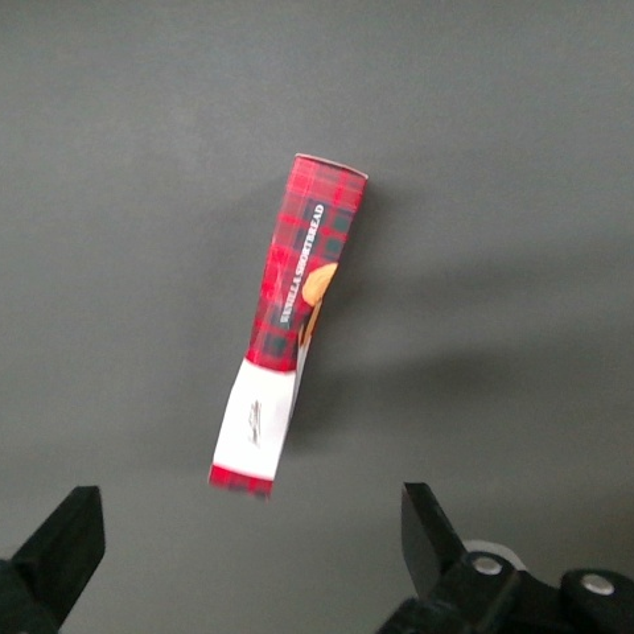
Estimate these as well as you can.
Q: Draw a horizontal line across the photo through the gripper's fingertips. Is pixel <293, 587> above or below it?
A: below
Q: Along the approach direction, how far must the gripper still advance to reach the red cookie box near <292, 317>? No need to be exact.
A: 13 centimeters
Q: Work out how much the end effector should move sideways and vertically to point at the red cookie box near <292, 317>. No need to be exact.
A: 2 centimeters right / 3 centimeters up
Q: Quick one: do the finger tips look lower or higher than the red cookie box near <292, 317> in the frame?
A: lower
